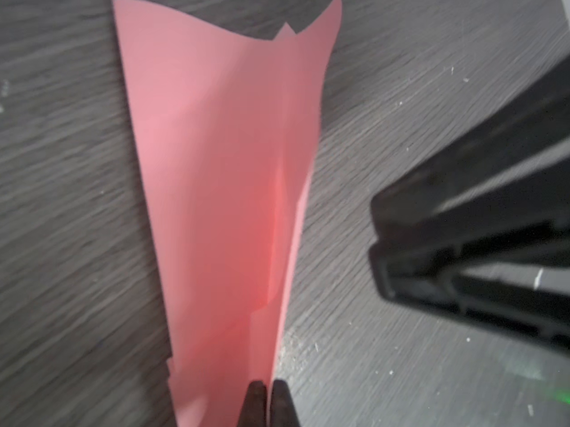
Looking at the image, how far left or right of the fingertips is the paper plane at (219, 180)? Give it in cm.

1.5cm to the left or so.

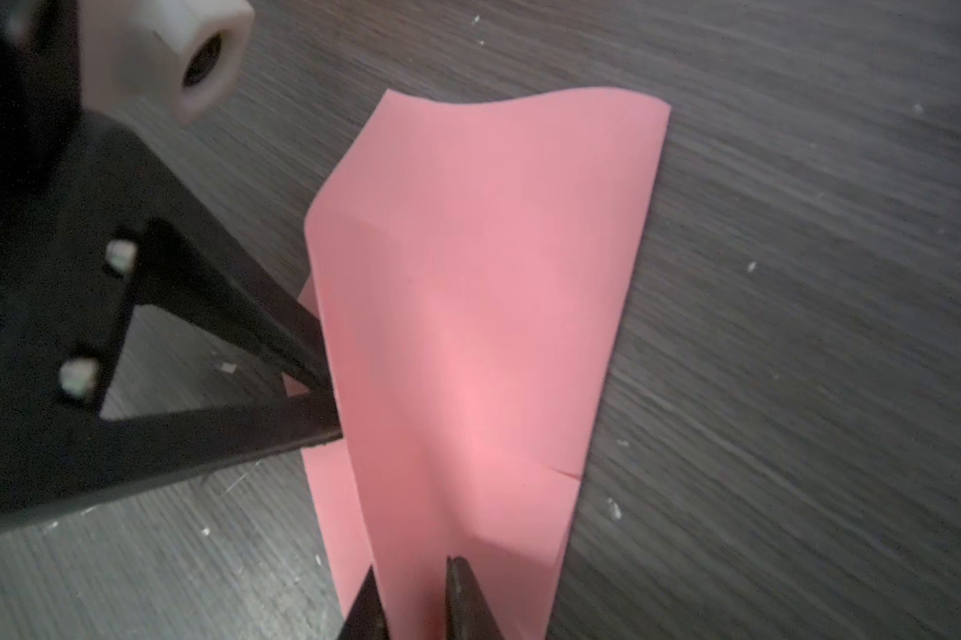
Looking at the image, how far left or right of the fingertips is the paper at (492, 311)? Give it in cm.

2.2cm to the right or so.

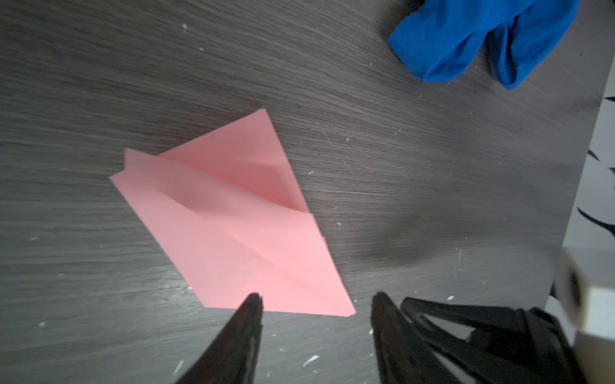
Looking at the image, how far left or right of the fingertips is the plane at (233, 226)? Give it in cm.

5.7cm to the left or so.

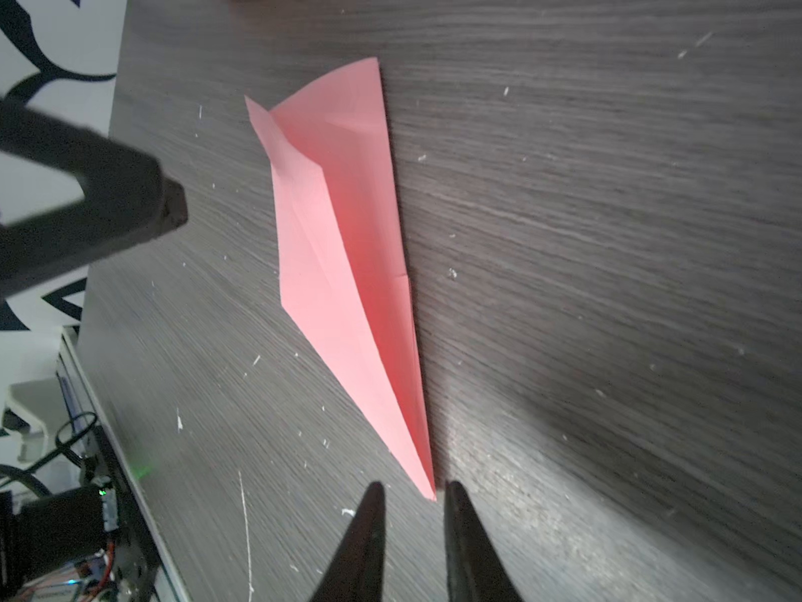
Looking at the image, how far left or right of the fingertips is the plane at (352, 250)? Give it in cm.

3.0cm to the left or so.

